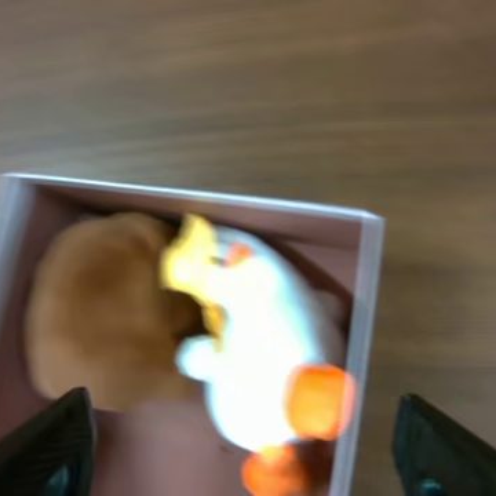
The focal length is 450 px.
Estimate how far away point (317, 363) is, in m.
0.198
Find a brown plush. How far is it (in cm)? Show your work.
Pixel: (110, 324)
Edge pixels: (112, 215), (112, 409)
Apparent size = 409 - 215 = 194 px
Actual size ≈ 10.2 cm
Distance from the camera = focal length × actual size / apparent size = 450 × 10.2 / 194 = 23.7 cm
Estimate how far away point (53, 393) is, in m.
0.218
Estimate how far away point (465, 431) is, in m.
0.074
